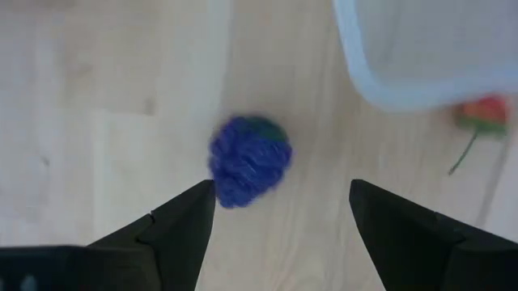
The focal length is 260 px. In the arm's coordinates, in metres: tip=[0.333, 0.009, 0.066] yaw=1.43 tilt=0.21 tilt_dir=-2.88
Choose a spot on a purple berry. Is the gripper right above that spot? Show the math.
Purple berry: pixel (246, 162)
Going straight down, the gripper lands at: (285, 166)
Error right in the picture: about -0.023 m
Error up in the picture: about 0.004 m
Picture right, in the arm's axes = (cos(yaw), sin(yaw)) = (cos(1.43), sin(1.43)) = (0.140, 0.990)
Picture up, in the arm's axes = (-sin(yaw), cos(yaw)) = (-0.990, 0.140)
Move = error right * picture right + error up * picture up = -0.023 * (0.140, 0.990) + 0.004 * (-0.990, 0.140) = (-0.007, -0.022) m
Goal = tip + move = (0.333, 0.009) + (-0.007, -0.022) = (0.326, -0.013) m
Distance to move = sqrt((-0.007)^2 + (-0.022)^2) = 0.023 m
Lined up (within 0.02 m)? 0.023 >= 0.02, so no
